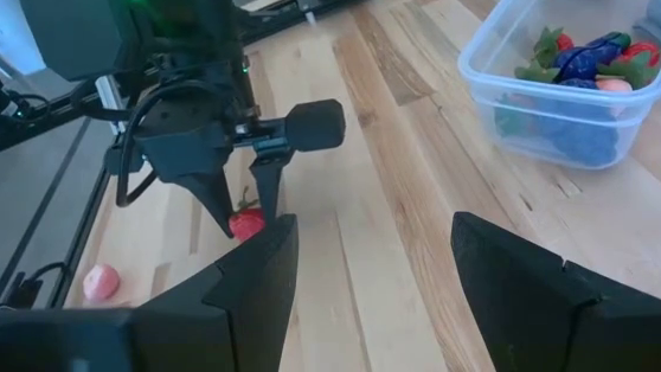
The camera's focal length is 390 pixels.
**Question:** If the camera rolled a full turn around its lens axis, which side of the image would the red strawberry at [642, 46] be on, left or right?
**Answer:** right

**Question:** A card covers exactly one half of the image, right or left. Which half must it be if the part of the grey cloth at [659, 26] is hidden?
**Answer:** right

